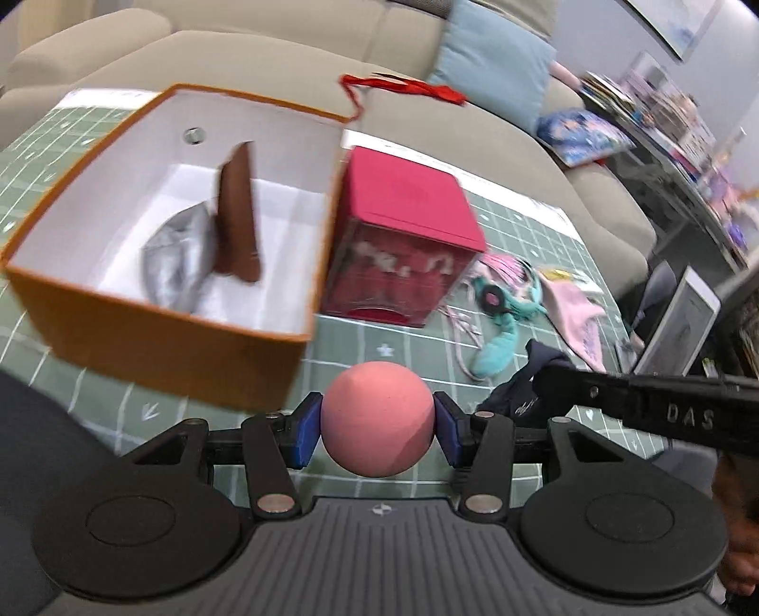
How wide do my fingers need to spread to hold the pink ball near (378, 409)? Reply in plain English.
My estimate is 40 mm.
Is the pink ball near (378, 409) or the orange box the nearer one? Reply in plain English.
Should be the pink ball.
